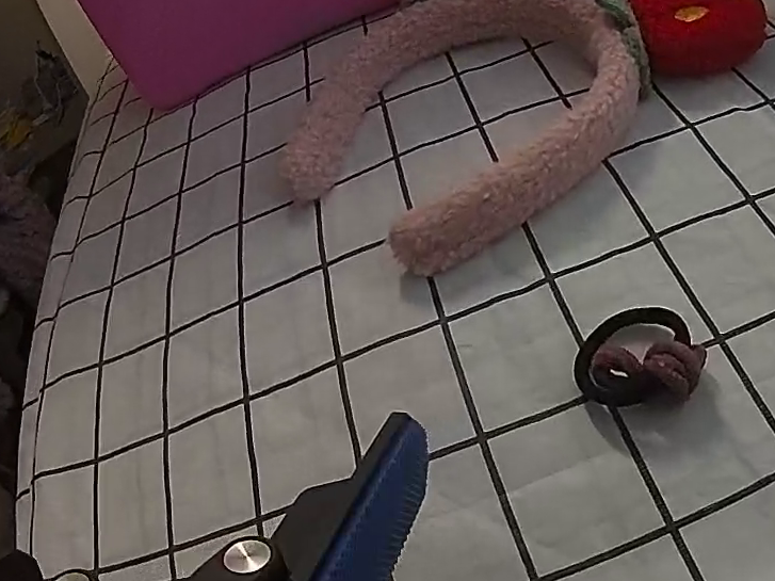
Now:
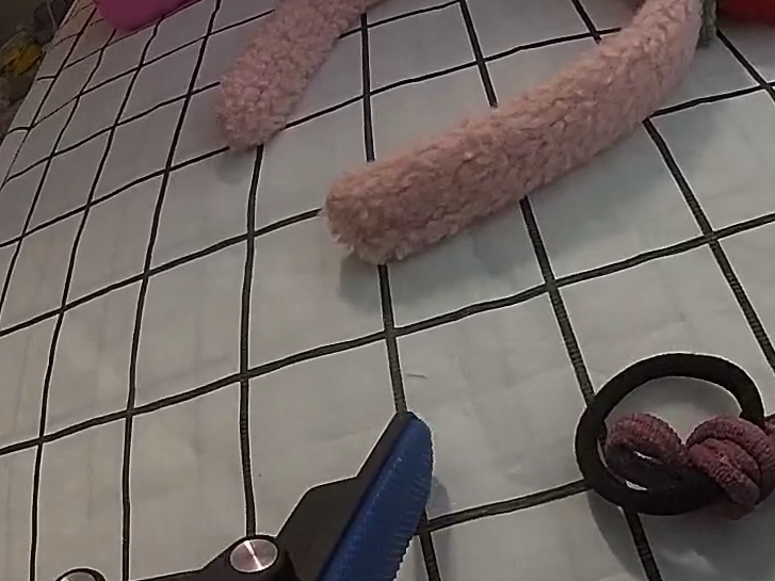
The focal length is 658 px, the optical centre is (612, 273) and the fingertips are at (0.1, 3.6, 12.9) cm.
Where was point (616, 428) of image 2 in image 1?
[597, 356]
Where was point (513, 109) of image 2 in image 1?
[512, 162]
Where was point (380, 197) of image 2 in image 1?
[428, 229]
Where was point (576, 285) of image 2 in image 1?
[566, 276]
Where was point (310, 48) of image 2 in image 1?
[346, 122]
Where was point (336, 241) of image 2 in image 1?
[396, 262]
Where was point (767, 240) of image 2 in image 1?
[693, 234]
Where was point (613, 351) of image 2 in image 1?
[593, 313]
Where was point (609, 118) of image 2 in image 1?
[578, 162]
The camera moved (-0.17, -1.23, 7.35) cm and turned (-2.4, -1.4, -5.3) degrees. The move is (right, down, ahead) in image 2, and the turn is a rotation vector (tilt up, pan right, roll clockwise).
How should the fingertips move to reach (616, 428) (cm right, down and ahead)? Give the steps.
Match in image 1: (597, 356)
Lens distortion: small
With the camera's turn undone = (597, 356) rotated by (2.4, 1.4, 5.3) degrees = (607, 327)
Parallax in y = 327 - 428 = -101 px
Pixels from centre = 327 - 273 = 54 px
Depth = (focal length · move down - pixels from centre · move ahead) / parallax = (658 · (-1.23) - 54 · 7.35) / (-101) = (-809.34 - 396.9) / (-101) = -1206.24 / (-101) = 11.9 cm
Right of the camera = (x - centre x) · depth / focal length = (616 - 612) · 11.9 / 658 = 0.1 cm
Down from the camera = (y - centre y) · depth / focal length = (428 - 273) · 11.9 / 658 = 2.8 cm
Offset = (right, down, depth) - fingertips = (0.1, 2.8, 11.9) - (0.1, 3.6, 12.9) = (0.0, -0.8, -1.0) cm
If I closed now, would that point be between the fingertips? yes
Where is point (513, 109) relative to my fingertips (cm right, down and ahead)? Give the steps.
Match in image 1: (512, 162)
Lens distortion: small
With the camera's turn undone = (512, 162) rotated by (2.4, 1.4, 5.3) degrees = (540, 126)
Parallax in x = 540 - 513 = 27 px
Pixels from centre = 540 - 612 = -72 px
Depth = (focal length · move right - pixels from centre · move ahead) / parallax = (658 · (-0.17) - (-72) · 7.35) / 27 = (-111.86 - (-529.2)) / 27 = 417.34 / 27 = 15.5 cm
Right of the camera ≈ -2.4 cm
Down from the camera ≈ -4.0 cm
Offset = (right, down, depth) - fingertips = (-2.4, -4.0, 15.5) - (0.1, 3.6, 12.9) = (-2.5, -7.6, 2.6) cm
If I closed now, would that point be between the fingertips? no
